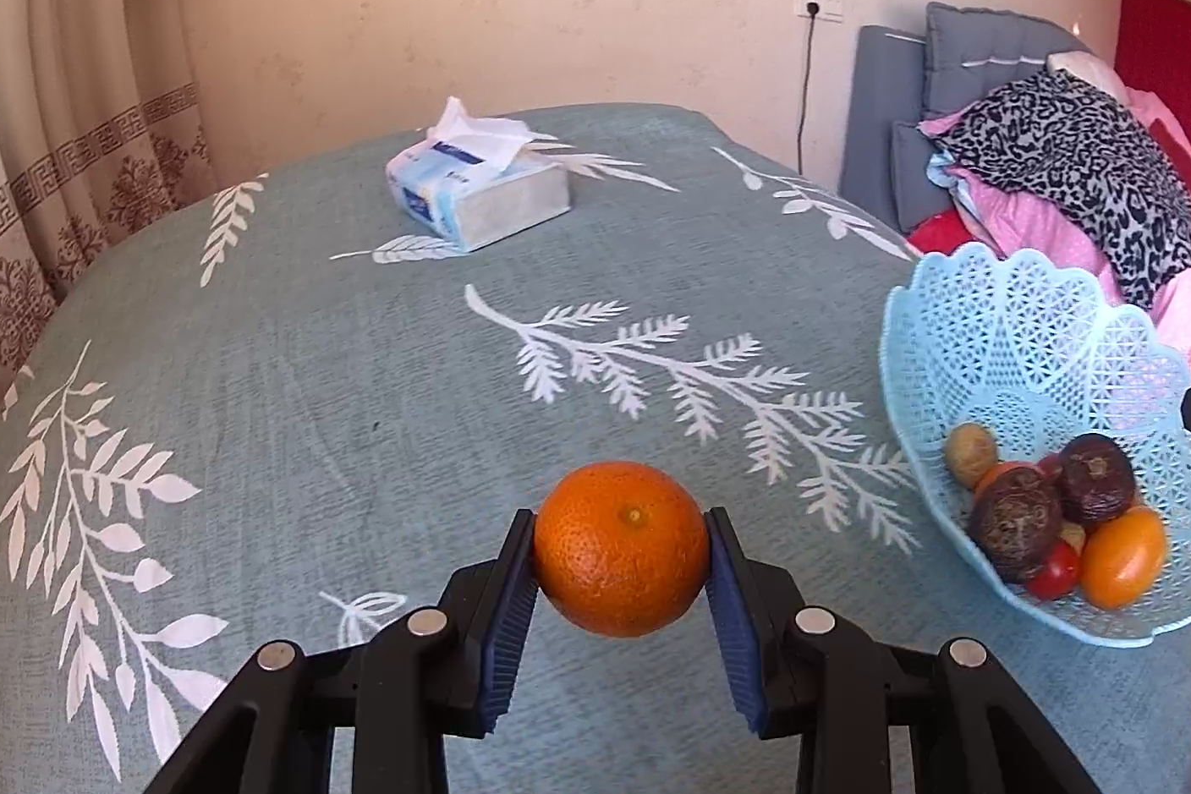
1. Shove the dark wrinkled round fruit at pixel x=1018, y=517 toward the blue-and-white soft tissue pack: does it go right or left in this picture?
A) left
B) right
A
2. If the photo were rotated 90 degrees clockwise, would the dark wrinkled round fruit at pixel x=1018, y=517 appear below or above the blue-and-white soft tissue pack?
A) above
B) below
B
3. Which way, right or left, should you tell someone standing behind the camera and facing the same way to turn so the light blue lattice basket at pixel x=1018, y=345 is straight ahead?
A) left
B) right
B
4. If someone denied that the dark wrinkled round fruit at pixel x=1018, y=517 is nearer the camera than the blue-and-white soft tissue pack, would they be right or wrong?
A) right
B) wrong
B
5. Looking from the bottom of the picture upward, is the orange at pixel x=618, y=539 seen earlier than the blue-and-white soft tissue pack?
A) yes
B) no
A
